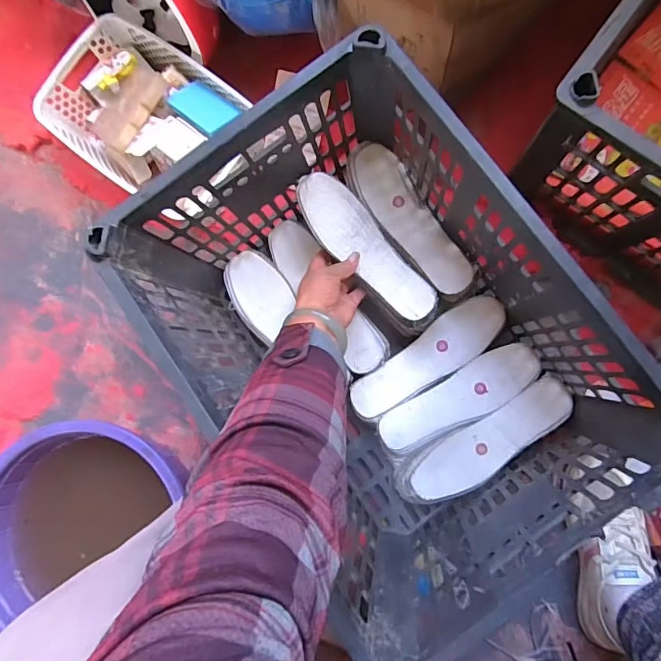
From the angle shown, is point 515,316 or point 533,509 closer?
point 533,509

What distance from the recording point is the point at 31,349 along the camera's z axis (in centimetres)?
75.1

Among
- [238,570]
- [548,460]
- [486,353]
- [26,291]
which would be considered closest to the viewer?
[238,570]

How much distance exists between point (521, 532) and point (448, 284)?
11.31 inches

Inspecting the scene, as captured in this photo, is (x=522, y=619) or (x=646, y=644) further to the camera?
(x=522, y=619)

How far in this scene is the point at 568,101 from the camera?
1.242 ft

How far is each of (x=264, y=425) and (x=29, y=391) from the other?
1.925ft

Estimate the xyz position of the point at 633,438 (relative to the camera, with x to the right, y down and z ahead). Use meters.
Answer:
(0.300, 0.106, 0.428)

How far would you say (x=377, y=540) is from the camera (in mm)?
596

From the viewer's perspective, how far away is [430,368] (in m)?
0.604

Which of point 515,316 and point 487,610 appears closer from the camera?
point 487,610

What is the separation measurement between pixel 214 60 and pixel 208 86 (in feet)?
0.333

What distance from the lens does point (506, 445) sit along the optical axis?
57.7cm

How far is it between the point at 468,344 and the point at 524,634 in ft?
1.323

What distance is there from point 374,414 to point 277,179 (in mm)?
319

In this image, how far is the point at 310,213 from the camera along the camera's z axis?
1.810 ft

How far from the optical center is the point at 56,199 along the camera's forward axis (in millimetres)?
744

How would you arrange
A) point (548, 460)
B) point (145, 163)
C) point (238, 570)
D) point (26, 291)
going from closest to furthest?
point (238, 570)
point (548, 460)
point (145, 163)
point (26, 291)

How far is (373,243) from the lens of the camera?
0.560 metres

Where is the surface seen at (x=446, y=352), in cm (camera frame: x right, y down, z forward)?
(15.9, 2.8, 60.1)

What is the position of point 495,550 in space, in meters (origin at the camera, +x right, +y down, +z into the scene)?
(0.162, 0.212, 0.436)

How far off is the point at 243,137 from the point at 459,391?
0.405 m

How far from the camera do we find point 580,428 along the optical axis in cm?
54.3
